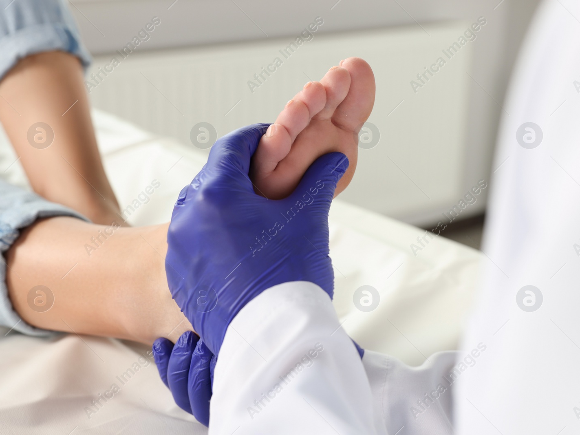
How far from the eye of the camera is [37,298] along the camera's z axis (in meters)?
0.59

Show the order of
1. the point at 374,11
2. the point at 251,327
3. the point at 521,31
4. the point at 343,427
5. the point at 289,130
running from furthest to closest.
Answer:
the point at 521,31, the point at 374,11, the point at 289,130, the point at 251,327, the point at 343,427

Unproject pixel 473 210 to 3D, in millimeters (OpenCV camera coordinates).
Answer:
(839, -34, 2412)

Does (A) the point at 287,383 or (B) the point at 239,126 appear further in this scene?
(B) the point at 239,126

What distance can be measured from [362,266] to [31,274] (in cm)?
40

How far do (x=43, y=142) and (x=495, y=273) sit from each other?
741 mm

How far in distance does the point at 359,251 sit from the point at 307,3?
1.23 metres

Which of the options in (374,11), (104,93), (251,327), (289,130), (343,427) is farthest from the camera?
(374,11)

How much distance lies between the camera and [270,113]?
5.33 feet

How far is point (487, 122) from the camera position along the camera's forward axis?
228 centimetres

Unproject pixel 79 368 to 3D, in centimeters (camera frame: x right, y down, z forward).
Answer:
(-21, 15, 53)

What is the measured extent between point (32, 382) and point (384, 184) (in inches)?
61.5

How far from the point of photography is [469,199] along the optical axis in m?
2.36

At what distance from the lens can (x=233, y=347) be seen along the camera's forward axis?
15.0 inches

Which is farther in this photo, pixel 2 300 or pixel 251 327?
pixel 2 300

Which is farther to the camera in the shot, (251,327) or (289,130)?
(289,130)

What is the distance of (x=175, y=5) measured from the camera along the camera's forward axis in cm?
150

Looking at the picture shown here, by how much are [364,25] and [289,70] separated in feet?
1.25

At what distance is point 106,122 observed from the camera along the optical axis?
113 cm

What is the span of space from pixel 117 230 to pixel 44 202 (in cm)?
10

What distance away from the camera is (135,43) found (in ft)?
4.84

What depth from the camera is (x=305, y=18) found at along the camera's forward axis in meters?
1.70

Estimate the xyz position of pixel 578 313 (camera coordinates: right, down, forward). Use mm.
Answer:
(112, 37, 204)
